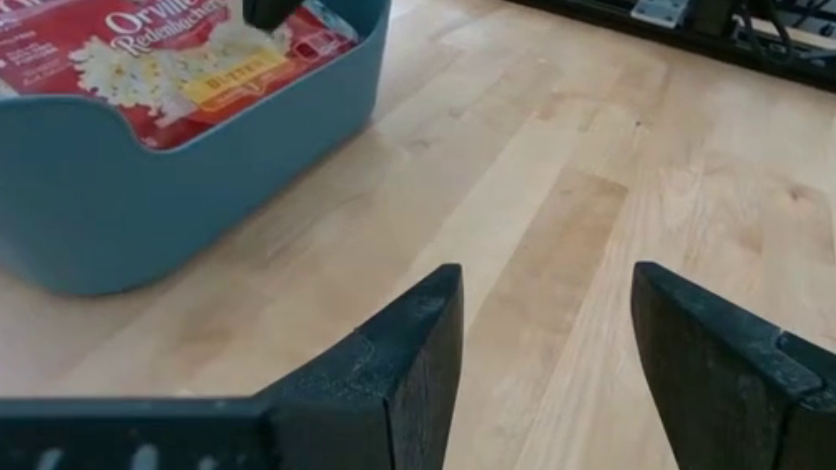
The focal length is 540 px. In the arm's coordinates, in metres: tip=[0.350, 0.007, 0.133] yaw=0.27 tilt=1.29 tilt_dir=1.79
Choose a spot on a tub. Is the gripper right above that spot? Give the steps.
Tub: at (162, 160)
Going straight down, the gripper lands: below the image
Error right in the image ≈ -0.146 m
Error up in the image ≈ 0.116 m
Image right, in the arm's axes = (cos(yaw), sin(yaw)) = (cos(0.27), sin(0.27)) = (0.964, 0.267)
Image up, in the arm's axes = (-sin(yaw), cos(yaw)) = (-0.267, 0.964)
Move = error right * image right + error up * image up = -0.146 * (0.964, 0.267) + 0.116 * (-0.267, 0.964) = (-0.172, 0.073) m
Goal = tip + move = (0.350, 0.007) + (-0.172, 0.073) = (0.178, 0.080) m
Length of the move = sqrt((-0.172)^2 + 0.073^2) = 0.187 m
Lined up (within 0.02 m)? 0.187 >= 0.02, so no
